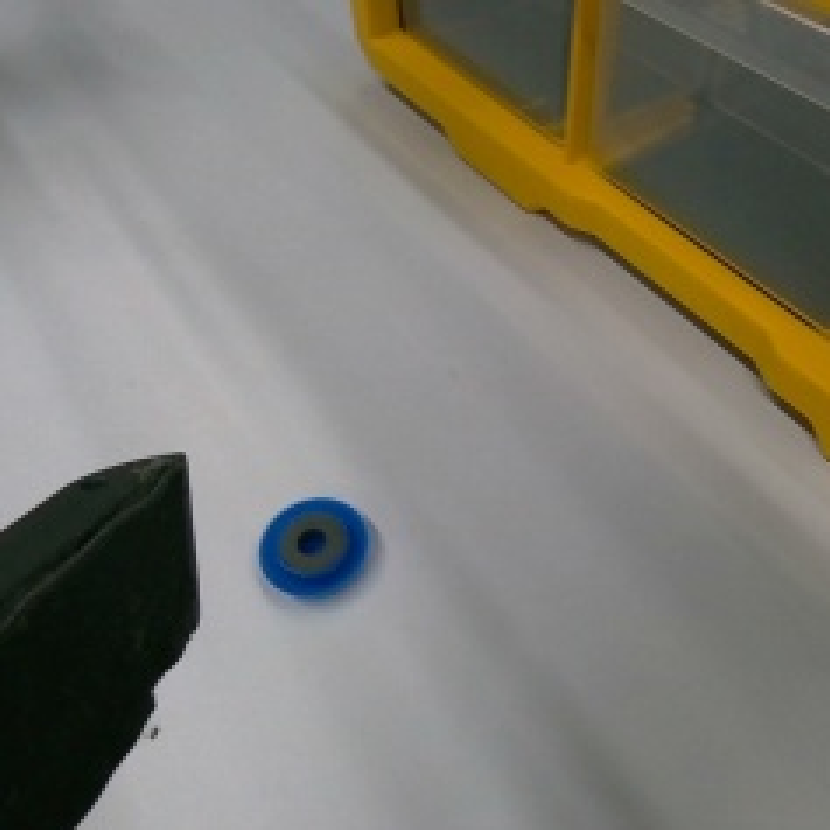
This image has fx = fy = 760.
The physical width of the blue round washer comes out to 2.9 centimeters.
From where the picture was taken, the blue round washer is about 20.8 centimeters away.
